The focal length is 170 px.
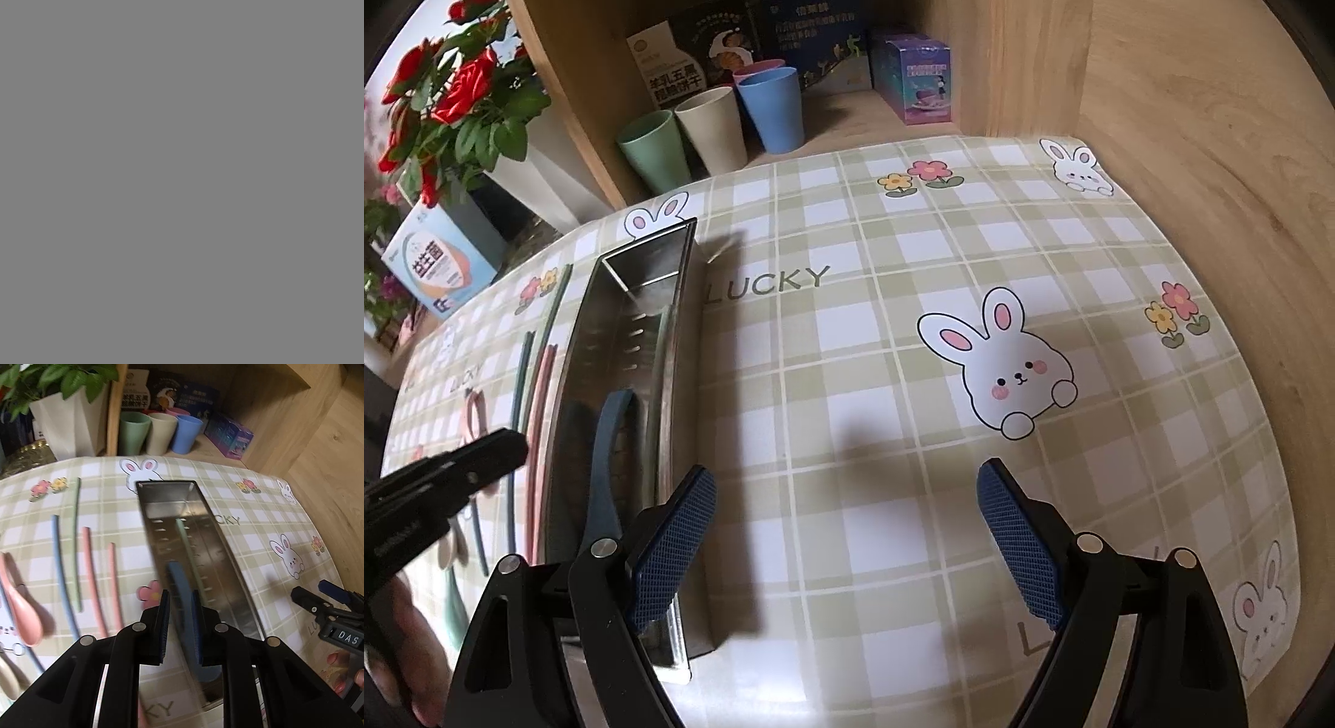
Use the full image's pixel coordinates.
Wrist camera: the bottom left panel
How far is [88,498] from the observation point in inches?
9.34

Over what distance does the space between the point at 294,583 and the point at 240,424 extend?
512 mm

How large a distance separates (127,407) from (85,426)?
209 millimetres

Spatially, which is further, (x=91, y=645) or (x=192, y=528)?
(x=192, y=528)

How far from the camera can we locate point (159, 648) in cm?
6.4

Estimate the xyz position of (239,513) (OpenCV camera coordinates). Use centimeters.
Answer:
(11.1, -6.2, 31.4)

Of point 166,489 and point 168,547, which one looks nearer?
point 168,547

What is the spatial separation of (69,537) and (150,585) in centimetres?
12.9

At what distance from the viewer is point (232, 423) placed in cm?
42.7

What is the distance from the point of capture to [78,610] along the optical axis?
6.10 inches

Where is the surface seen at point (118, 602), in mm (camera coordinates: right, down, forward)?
(-70, 63, 174)

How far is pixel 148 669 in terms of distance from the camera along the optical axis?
144mm

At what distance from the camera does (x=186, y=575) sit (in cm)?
21.5

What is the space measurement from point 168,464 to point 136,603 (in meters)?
0.278

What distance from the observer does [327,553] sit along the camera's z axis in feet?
1.197

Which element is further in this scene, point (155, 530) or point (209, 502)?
point (209, 502)

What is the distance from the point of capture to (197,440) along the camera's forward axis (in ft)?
1.711
